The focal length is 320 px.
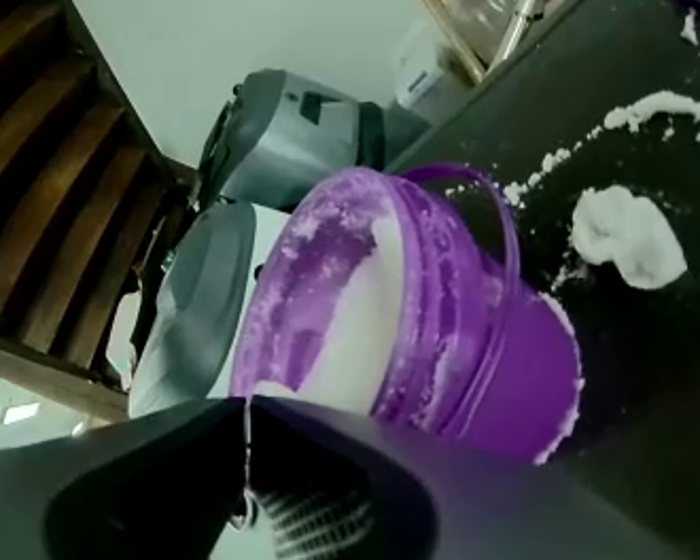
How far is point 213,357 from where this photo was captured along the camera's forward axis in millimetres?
438

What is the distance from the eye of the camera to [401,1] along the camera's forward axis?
0.848 metres

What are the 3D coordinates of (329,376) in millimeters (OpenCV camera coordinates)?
(-12, 68, 227)

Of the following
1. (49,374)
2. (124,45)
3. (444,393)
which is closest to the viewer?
(444,393)

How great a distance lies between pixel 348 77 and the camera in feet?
3.629

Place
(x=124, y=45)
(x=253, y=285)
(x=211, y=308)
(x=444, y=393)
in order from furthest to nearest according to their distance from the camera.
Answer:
(x=124, y=45), (x=253, y=285), (x=211, y=308), (x=444, y=393)

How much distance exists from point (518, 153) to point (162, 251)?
54.4 centimetres

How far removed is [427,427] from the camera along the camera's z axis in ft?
0.311

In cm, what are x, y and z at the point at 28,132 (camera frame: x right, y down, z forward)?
(-107.6, -50.0, 65.4)

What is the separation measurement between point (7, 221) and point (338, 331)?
1.299 m

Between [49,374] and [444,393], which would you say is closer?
[444,393]

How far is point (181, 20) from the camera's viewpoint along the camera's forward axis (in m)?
0.834

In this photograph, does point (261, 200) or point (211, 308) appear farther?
point (261, 200)

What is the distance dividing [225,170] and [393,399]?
96.3 centimetres

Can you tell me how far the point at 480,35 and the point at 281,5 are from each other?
68.2cm

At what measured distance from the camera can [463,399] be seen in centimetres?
9.7

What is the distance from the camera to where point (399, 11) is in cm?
88.0

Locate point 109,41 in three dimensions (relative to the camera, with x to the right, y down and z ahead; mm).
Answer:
(-938, -1002, 842)

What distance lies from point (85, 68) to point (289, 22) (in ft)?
2.934

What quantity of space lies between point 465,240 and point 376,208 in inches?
3.17

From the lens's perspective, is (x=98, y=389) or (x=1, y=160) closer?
(x=1, y=160)

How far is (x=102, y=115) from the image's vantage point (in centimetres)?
103.8

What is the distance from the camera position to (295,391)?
223 millimetres
